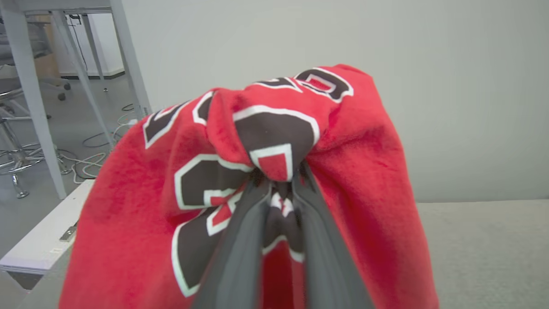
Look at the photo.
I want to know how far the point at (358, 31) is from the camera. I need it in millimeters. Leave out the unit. 424
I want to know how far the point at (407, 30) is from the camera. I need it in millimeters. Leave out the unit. 417
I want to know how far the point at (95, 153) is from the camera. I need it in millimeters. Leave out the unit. 1199
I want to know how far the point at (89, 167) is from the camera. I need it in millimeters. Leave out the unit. 1086
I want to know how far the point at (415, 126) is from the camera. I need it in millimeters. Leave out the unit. 529
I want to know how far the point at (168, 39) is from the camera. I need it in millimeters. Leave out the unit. 454
